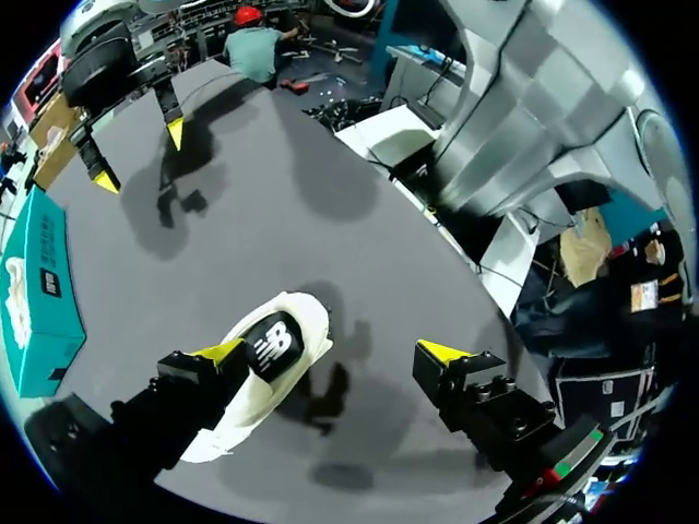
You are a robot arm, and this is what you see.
- In terms of depth, which comes first from the camera: the point at (x=376, y=215) or the point at (x=330, y=92)?
= point at (x=376, y=215)
- In terms of depth, which comes first from the camera: the point at (x=331, y=262) or the point at (x=489, y=159)?
= point at (x=331, y=262)
- In terms of depth, which comes first from the camera: the point at (x=345, y=348) or the point at (x=258, y=185)?
= point at (x=345, y=348)
